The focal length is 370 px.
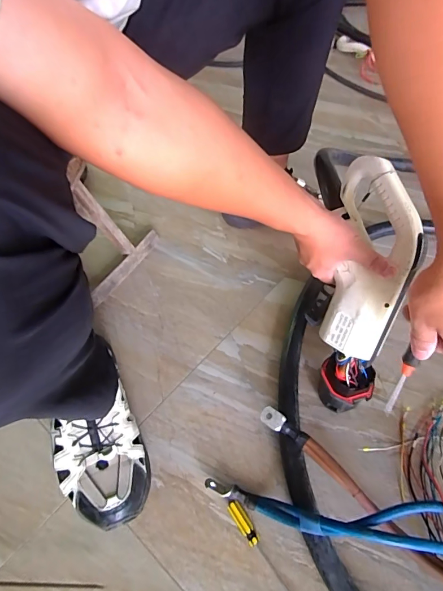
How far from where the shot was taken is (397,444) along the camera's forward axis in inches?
20.84

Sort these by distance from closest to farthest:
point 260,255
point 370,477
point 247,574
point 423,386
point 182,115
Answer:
point 182,115, point 247,574, point 370,477, point 423,386, point 260,255

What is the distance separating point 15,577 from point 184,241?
1.881ft

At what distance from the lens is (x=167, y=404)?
0.572m

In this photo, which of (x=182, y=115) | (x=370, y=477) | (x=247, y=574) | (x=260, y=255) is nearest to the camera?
(x=182, y=115)

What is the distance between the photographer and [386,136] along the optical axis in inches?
40.12

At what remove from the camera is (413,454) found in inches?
20.48

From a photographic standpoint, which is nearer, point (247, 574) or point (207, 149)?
point (207, 149)

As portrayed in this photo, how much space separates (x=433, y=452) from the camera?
518 millimetres

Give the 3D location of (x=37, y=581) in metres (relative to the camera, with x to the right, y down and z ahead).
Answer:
(-0.218, 0.339, 0.458)

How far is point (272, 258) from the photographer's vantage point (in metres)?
0.734

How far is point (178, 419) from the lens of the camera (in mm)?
556

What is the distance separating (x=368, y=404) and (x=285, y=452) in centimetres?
15.9

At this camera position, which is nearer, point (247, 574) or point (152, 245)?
point (247, 574)

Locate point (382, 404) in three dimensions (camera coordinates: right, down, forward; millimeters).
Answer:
(251, 169, 562)

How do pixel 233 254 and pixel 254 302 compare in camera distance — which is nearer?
pixel 254 302

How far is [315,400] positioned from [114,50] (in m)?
0.510

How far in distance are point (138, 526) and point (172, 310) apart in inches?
12.92

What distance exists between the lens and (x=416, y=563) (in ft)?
1.460

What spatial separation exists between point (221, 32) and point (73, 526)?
25.70 inches

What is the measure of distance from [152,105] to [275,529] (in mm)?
499

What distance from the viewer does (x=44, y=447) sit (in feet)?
1.776

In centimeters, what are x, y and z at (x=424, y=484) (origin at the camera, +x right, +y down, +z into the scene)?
(27.9, 25.8, 49.6)
